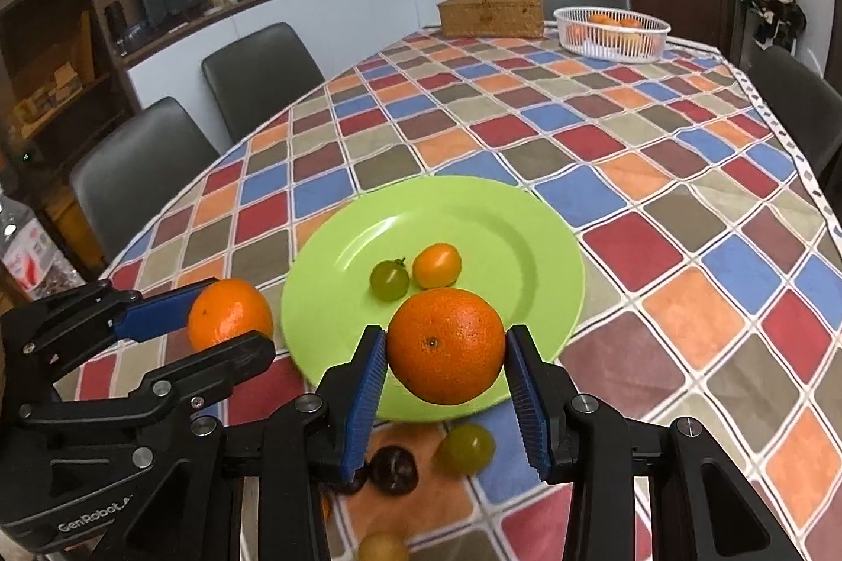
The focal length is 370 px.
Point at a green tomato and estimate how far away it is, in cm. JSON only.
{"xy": [389, 281], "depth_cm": 24.7}
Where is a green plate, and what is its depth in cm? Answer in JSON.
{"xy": [520, 254], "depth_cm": 26.9}
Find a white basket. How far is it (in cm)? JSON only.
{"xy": [583, 38], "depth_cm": 63.0}
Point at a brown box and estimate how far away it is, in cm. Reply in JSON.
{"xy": [510, 13], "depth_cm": 73.8}
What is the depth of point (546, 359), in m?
0.19
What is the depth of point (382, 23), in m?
1.50
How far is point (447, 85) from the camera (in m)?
0.57
